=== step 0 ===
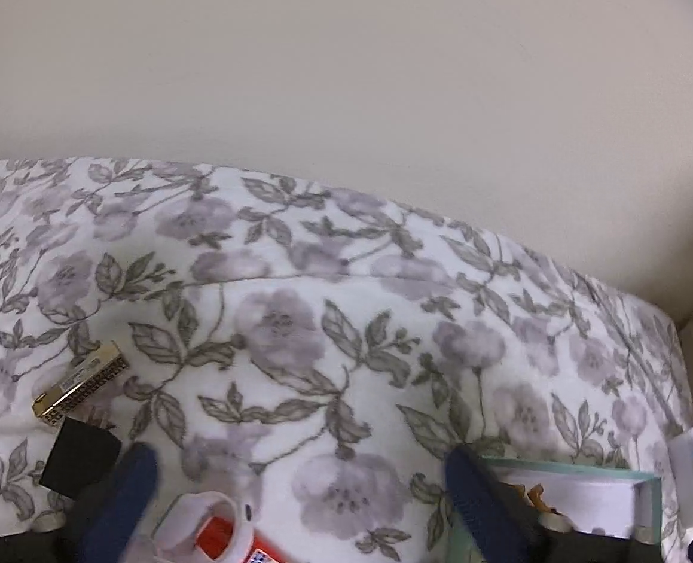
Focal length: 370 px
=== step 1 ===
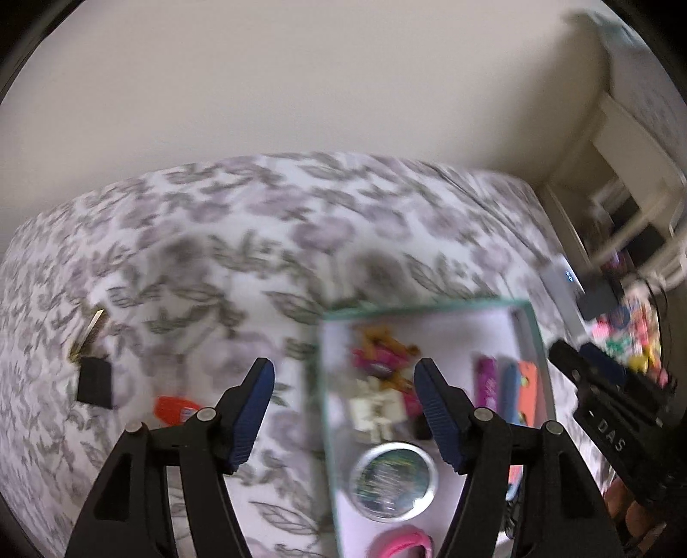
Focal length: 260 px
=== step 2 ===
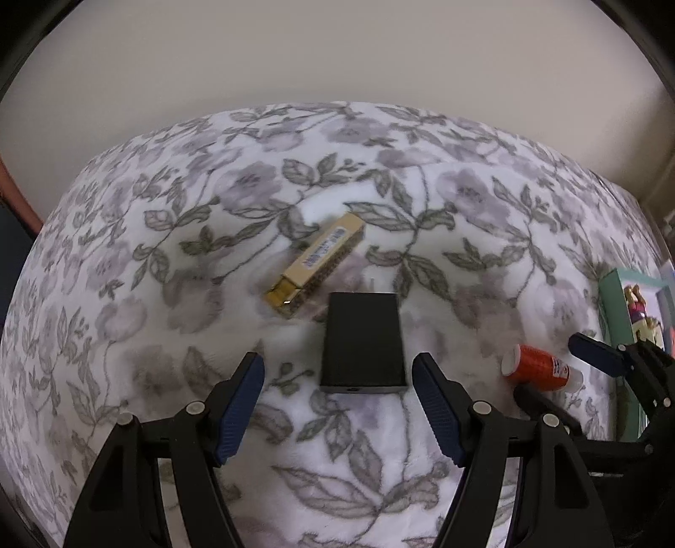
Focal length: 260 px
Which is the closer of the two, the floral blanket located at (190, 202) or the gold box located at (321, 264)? the gold box
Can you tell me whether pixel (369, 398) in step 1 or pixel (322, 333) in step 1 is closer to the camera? pixel (369, 398) in step 1
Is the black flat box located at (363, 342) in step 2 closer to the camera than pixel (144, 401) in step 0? yep
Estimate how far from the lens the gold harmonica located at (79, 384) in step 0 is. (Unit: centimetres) approx. 19.5 cm
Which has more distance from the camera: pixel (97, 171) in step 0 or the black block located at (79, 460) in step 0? pixel (97, 171) in step 0
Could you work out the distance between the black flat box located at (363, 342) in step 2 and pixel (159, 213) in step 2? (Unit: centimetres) approx. 23.4 cm
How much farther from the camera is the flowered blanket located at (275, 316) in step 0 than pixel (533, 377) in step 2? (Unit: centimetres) 15.7 cm
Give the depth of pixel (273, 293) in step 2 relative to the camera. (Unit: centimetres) approx. 14.9 cm
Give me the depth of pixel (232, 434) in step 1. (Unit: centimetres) approx. 6.9 cm
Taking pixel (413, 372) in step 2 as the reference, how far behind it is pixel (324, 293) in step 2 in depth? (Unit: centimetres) approx. 5.1 cm
